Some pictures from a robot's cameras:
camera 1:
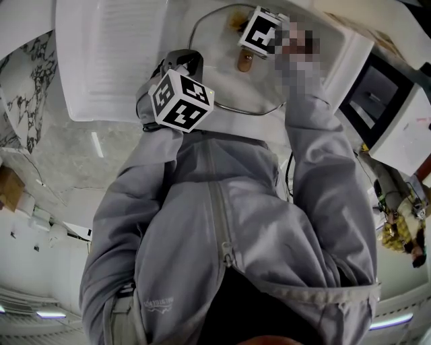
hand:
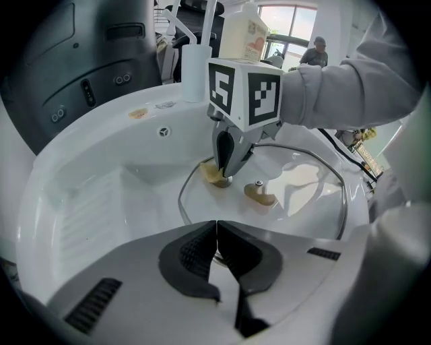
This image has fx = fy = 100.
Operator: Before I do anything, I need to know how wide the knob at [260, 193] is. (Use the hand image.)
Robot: 35 mm
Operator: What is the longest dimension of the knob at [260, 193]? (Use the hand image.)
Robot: 58 mm
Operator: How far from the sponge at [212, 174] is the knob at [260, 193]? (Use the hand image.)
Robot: 108 mm
